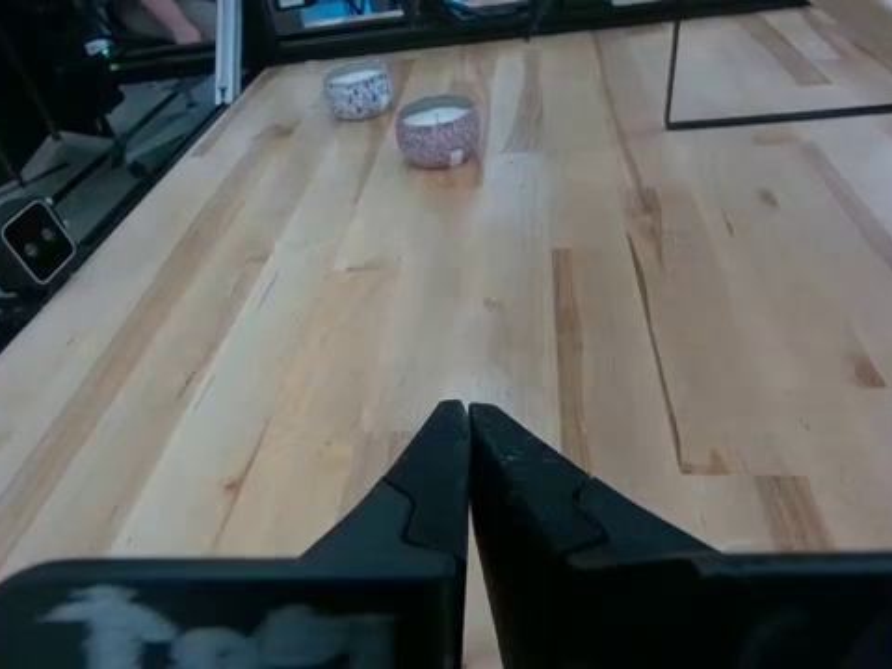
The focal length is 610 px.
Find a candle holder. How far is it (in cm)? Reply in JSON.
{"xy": [437, 123], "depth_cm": 42.5}
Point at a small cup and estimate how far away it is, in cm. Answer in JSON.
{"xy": [359, 80], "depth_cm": 52.8}
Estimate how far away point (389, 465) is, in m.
0.25
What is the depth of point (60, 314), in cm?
37.9
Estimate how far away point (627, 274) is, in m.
0.33
